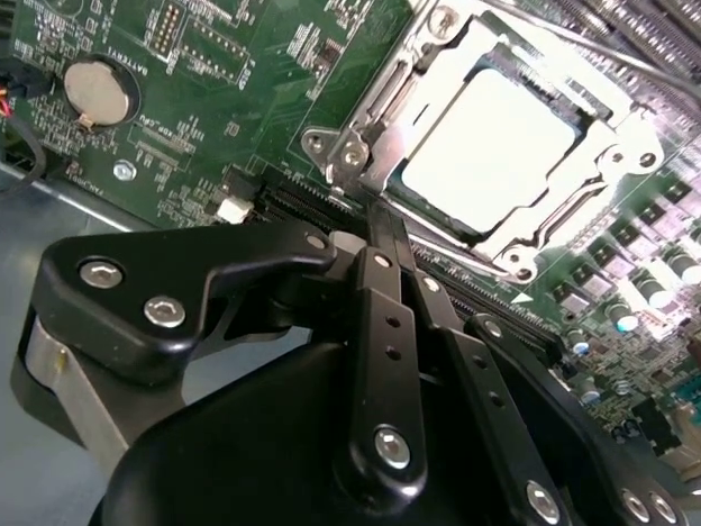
When the spot at pixel 325,250 and the cpu at 490,145 are compared by distance to the camera, the closer is the spot at pixel 325,250.
The straight-line distance between the motherboard at 214,83 and the cpu at 490,145 is 3.5 inches.
The photo places the motherboard at 214,83 at a depth of 5.5 inches.
Measured point to point, the spot at pixel 674,37 and the spot at pixel 553,260 are 3.1 inches apart.
